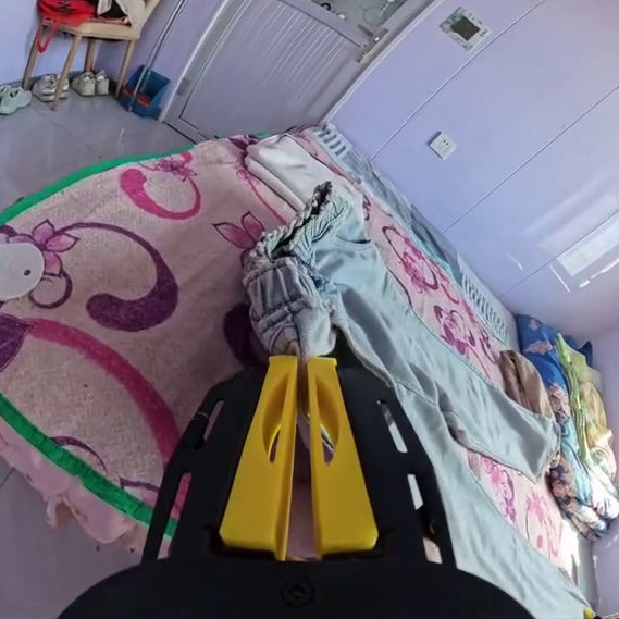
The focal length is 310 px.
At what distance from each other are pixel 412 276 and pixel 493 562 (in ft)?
3.608

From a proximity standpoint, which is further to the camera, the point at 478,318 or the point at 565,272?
the point at 565,272

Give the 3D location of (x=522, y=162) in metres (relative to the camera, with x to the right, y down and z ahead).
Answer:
(1.680, -1.230, 1.972)

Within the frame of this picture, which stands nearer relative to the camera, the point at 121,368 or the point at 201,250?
the point at 121,368

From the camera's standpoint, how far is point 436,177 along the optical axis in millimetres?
2269

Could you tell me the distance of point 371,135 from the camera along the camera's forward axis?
223.8 cm

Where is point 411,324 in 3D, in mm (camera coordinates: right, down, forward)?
(351, 46, 1016)

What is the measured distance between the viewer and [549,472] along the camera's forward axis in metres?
1.230

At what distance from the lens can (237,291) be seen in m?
0.547

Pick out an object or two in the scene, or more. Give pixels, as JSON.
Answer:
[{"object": "light blue jeans", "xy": [422, 368]}]

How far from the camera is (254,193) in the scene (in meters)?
0.812

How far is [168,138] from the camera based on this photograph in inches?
96.32

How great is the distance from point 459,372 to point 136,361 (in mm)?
1080

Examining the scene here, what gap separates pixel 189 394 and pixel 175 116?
10.248ft

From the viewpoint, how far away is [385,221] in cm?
153.2

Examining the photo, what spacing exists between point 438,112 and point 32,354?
268.6 centimetres

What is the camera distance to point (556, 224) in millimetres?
2103

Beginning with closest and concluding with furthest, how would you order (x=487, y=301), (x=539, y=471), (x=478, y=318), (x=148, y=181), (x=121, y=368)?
(x=121, y=368) → (x=148, y=181) → (x=539, y=471) → (x=478, y=318) → (x=487, y=301)
